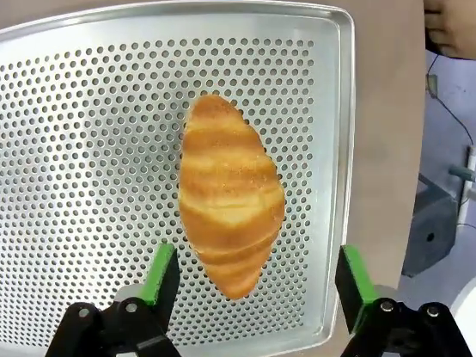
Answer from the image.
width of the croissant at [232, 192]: 0.066 m
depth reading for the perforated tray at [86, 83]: 0.183 m
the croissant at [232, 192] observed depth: 0.176 m
